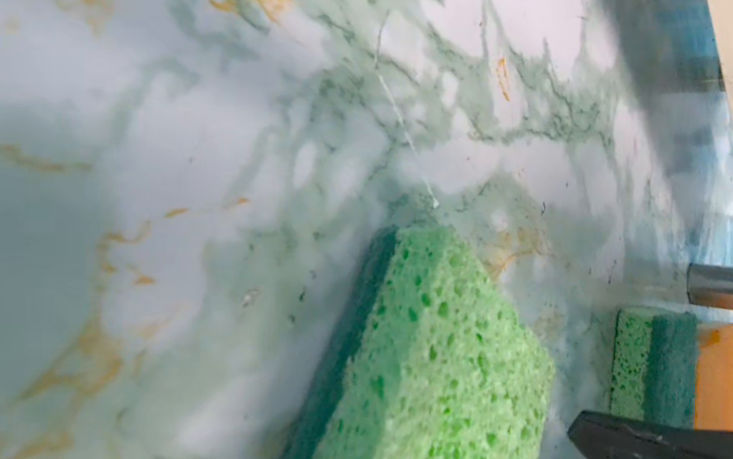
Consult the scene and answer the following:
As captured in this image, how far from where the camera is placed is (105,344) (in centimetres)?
9.9

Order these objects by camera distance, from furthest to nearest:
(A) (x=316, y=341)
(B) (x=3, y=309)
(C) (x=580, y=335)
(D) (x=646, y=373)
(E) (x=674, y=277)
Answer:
(E) (x=674, y=277) > (D) (x=646, y=373) > (C) (x=580, y=335) > (A) (x=316, y=341) > (B) (x=3, y=309)

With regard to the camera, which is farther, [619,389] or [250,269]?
[619,389]

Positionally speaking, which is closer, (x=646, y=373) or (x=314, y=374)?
(x=314, y=374)

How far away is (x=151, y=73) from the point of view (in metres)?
0.10

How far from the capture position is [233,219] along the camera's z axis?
113 millimetres

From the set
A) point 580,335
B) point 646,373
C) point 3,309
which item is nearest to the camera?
point 3,309

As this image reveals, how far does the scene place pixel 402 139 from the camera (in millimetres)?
146

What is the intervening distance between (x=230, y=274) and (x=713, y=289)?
33.8cm

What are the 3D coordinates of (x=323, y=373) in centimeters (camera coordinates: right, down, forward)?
(-0.7, 2.6, 13.1)

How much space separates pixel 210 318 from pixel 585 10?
178mm

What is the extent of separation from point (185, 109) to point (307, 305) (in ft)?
0.14

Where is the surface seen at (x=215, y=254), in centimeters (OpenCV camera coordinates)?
(-2.3, 0.3, 11.0)

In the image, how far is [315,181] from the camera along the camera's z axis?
12.6cm

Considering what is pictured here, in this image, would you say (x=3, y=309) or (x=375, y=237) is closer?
(x=3, y=309)

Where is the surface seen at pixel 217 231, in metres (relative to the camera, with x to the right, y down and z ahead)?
(-0.023, 0.000, 0.110)

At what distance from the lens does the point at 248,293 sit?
0.12 metres

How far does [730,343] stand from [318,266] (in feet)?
1.14

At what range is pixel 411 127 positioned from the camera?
14.8 centimetres

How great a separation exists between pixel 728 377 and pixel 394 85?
33.1cm

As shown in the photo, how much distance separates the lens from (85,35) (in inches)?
3.64

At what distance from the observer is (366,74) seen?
0.444 feet
